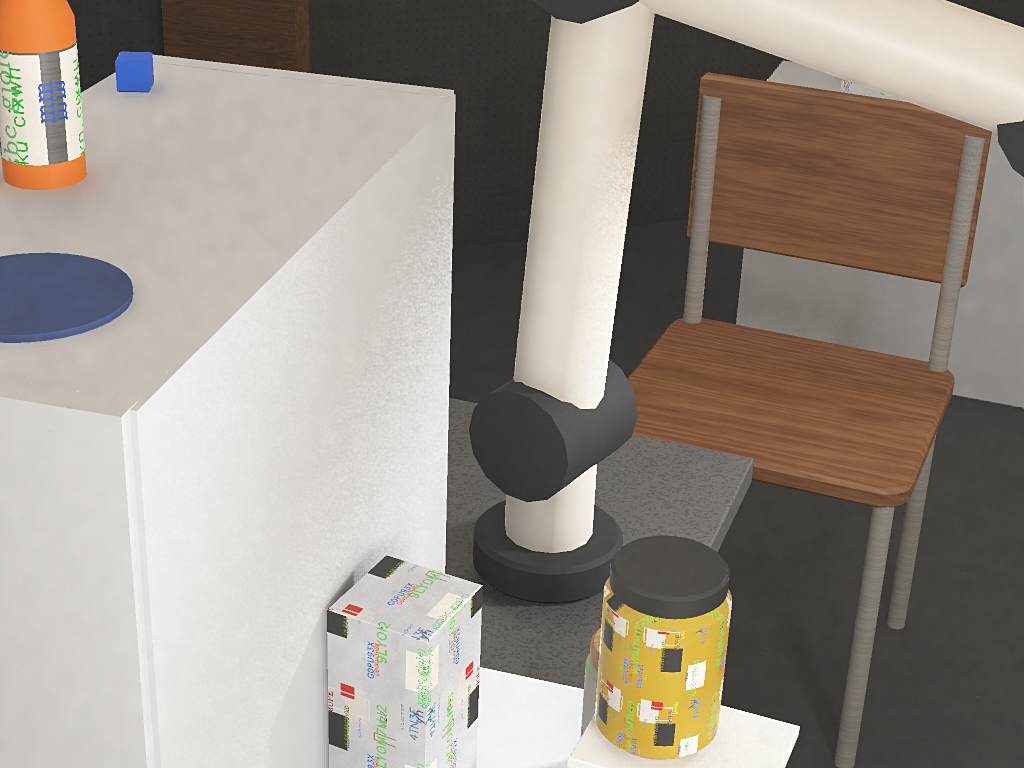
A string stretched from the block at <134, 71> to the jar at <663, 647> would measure 0.52 m.
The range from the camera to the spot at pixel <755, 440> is 2.39 m.
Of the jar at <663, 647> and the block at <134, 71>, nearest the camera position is the jar.
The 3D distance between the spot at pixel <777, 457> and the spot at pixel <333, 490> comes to 1.37 m.
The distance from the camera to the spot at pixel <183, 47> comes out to 3.62 m.
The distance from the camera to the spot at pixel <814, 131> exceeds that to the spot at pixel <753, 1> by 1.32 m.
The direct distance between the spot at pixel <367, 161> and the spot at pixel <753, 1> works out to 0.32 m.
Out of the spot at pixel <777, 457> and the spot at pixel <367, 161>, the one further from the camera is the spot at pixel <777, 457>.
